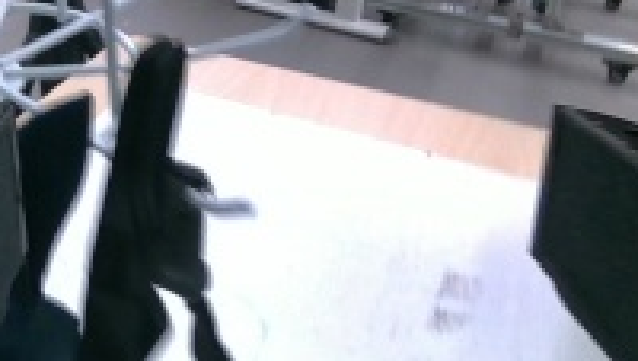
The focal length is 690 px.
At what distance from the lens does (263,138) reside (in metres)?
0.541

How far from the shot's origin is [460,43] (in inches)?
83.43

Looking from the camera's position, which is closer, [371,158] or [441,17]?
[371,158]

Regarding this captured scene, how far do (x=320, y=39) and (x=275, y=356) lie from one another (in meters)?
1.743

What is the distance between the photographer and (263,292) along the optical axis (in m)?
0.420

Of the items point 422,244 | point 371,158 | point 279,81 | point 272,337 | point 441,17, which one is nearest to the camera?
point 272,337

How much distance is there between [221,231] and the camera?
0.455 m

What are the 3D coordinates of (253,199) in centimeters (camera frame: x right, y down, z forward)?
(-4.7, 1.3, 48.4)

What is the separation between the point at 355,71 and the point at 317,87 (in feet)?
4.278

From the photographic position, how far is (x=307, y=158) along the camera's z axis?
0.528 meters

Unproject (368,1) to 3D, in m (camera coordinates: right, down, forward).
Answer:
(0.148, -0.555, 2.153)

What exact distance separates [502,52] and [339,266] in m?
1.778

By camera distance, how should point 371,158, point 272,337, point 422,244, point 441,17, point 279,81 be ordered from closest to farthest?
point 272,337 < point 422,244 < point 371,158 < point 279,81 < point 441,17

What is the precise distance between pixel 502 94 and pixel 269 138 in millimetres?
1468

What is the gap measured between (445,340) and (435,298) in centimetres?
3.0

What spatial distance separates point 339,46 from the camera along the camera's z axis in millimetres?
2026

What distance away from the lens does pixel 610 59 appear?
2.021 m

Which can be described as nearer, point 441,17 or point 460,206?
point 460,206

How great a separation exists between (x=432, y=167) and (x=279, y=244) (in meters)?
0.147

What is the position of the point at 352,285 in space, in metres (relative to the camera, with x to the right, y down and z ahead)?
(0.018, 0.063, 0.435)

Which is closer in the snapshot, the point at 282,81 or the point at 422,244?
the point at 422,244

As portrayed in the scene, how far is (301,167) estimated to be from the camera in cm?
51.8

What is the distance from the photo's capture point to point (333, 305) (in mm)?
421
